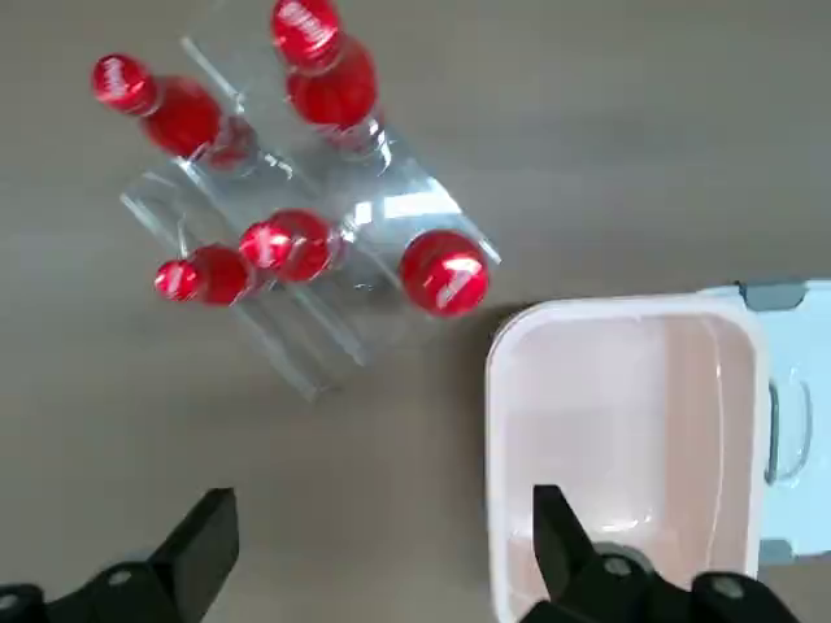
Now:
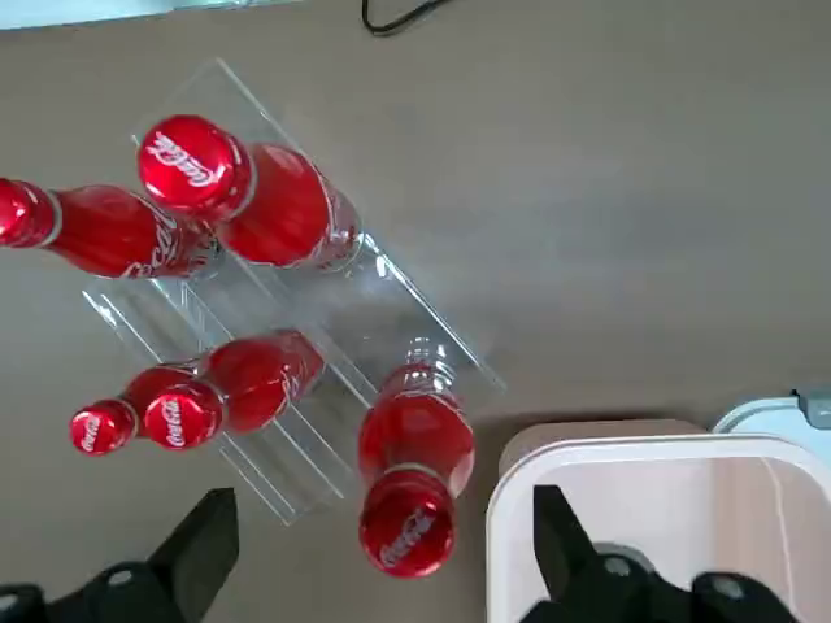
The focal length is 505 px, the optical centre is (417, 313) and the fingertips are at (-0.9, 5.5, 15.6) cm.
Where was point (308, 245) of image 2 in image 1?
[361, 116]
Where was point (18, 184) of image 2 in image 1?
[134, 63]
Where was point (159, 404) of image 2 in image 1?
[252, 233]
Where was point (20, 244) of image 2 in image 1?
[135, 110]
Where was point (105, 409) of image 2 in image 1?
[185, 263]
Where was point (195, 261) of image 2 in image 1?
[241, 154]
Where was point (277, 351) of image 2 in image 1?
[323, 222]
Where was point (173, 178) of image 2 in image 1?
[292, 35]
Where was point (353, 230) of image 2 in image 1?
[381, 124]
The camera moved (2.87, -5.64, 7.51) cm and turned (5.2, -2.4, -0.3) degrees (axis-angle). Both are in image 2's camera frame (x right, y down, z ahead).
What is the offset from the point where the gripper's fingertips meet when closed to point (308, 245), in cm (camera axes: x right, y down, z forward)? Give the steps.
Same point in image 1: (361, 116)
Lens distortion: small
With the camera's turn undone = (361, 116) rotated by (-5.2, 2.4, 0.3) degrees = (385, 168)
Disparity in x = 385 - 308 = 77 px
Pixels from centre = 385 - 417 = -32 px
Depth = (focal length * move right - pixels from centre * move ahead) / disparity = (505 * 2.87 - (-32) * 7.51) / 77 = (1449.35 - (-240.32)) / 77 = 1689.67 / 77 = 21.9 cm
Right of the camera = (x - centre x) * depth / focal length = (308 - 417) * 21.9 / 505 = -4.7 cm
Down from the camera = (y - centre y) * depth / focal length = (245 - 313) * 21.9 / 505 = -2.9 cm
Offset = (right, down, depth) - fingertips = (-4.7, -2.9, 21.9) - (-0.9, 5.5, 15.6) = (-3.8, -8.4, 6.3) cm
Is that point where the fingertips would close? no
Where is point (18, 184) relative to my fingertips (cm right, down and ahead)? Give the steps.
Same point in image 1: (134, 63)
Lens distortion: small
With the camera's turn undone = (134, 63) rotated by (-5.2, 2.4, 0.3) degrees = (173, 121)
Disparity in x = 173 - 18 = 155 px
Pixels from centre = 173 - 417 = -244 px
Depth = (focal length * move right - pixels from centre * move ahead) / disparity = (505 * 2.87 - (-244) * 7.51) / 155 = (1449.35 - (-1832.44)) / 155 = 3281.79 / 155 = 21.2 cm
Right of the camera: about -16.9 cm
Down from the camera: about -5.5 cm
Offset = (right, down, depth) - fingertips = (-16.9, -5.5, 21.2) - (-0.9, 5.5, 15.6) = (-16.0, -11.0, 5.6) cm
Is that point where the fingertips would close? no
